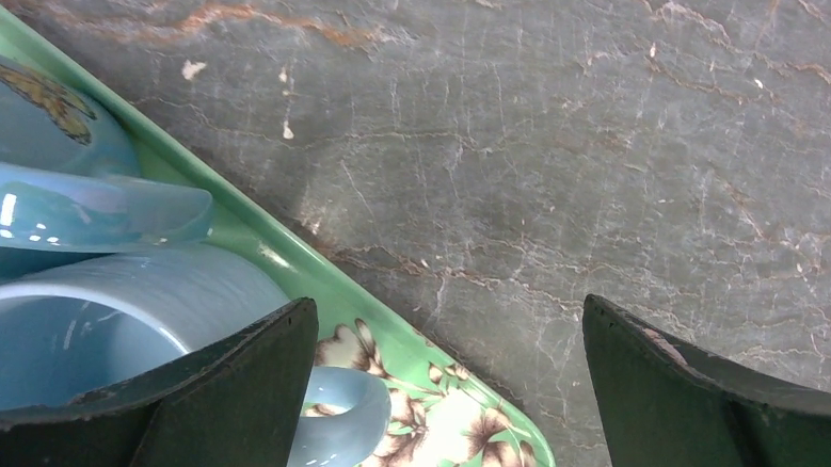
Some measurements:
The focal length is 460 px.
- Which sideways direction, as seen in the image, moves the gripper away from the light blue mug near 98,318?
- Right.
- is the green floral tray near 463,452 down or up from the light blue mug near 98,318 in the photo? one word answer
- Down.
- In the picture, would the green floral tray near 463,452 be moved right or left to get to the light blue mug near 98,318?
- Left.
